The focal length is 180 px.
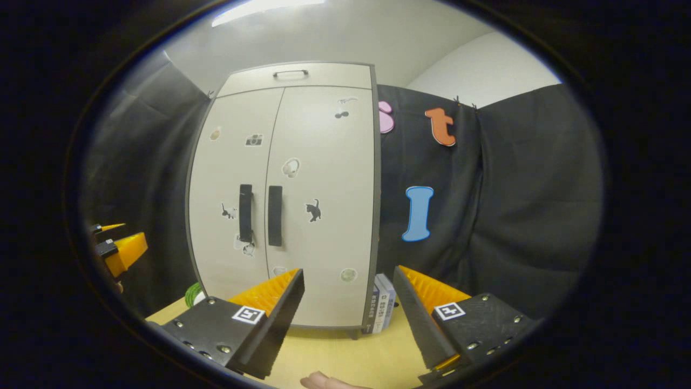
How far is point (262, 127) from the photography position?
410 millimetres

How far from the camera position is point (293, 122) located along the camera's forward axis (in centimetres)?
40.4

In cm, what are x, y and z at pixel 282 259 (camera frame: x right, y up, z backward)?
(-16.0, -17.2, -38.8)

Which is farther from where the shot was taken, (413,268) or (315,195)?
(413,268)

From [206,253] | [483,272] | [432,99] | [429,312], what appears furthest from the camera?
[432,99]

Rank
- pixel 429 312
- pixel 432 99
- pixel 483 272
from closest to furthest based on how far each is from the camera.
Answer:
pixel 429 312 < pixel 483 272 < pixel 432 99

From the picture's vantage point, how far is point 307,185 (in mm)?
394

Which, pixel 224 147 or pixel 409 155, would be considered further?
pixel 409 155

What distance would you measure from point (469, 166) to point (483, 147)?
0.20 meters

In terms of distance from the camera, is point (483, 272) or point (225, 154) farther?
point (483, 272)

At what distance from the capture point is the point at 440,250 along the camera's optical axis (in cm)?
77.3

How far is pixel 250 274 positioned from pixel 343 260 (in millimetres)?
282

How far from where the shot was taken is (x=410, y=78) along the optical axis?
1.47 meters

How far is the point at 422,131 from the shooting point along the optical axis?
0.77m

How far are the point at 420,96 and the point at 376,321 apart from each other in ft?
4.07

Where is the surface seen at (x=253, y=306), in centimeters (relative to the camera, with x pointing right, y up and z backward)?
(-5.8, -7.6, -7.6)

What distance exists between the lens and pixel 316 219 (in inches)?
15.48

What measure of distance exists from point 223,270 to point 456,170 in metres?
1.10

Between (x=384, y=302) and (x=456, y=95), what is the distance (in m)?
1.54

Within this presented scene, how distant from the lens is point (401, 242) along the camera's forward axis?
797mm

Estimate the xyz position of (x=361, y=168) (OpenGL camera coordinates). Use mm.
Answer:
(35, 81, -401)

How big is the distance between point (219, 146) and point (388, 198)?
712mm

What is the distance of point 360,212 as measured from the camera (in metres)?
0.40
